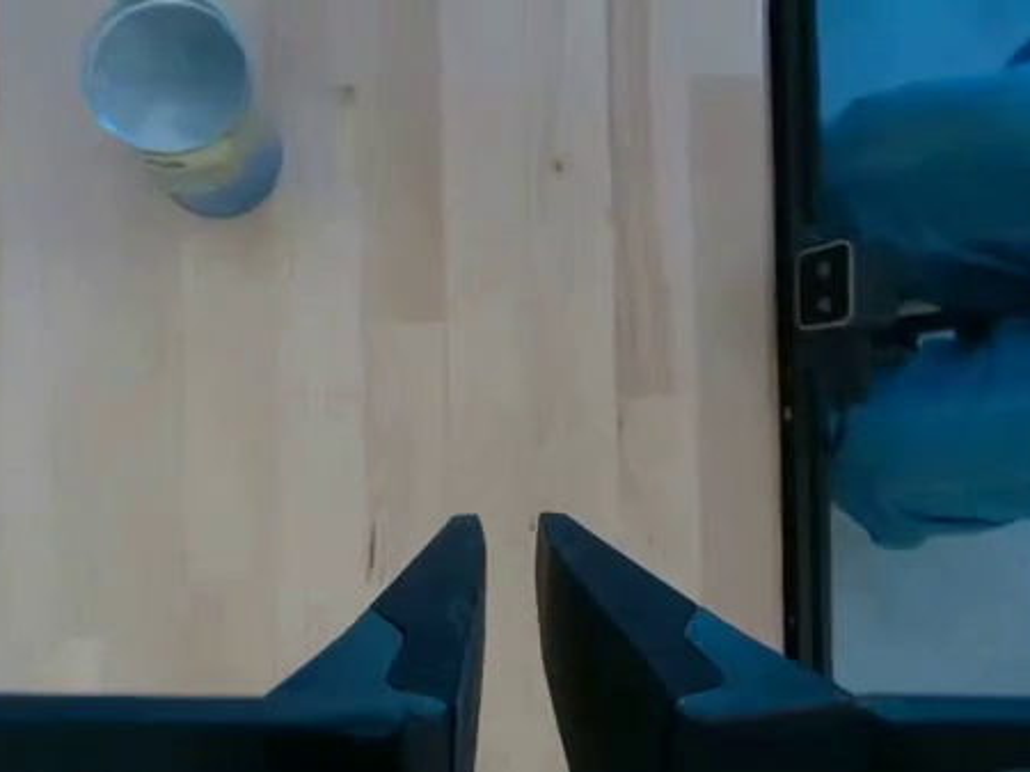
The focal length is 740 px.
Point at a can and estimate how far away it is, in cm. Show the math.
Position in the image: (165, 60)
Edges: (120, 138), (249, 74)
Size in the image = sqrt((249 - 120)**2 + (138 - 74)**2) = 144 px
True size ~ 5.8 cm
Distance from the camera = focal length * true size / size in the image = 740 * 5.8 / 144 = 29.8 cm
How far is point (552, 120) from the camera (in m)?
0.410
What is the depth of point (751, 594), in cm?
42.1
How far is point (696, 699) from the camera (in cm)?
5.8
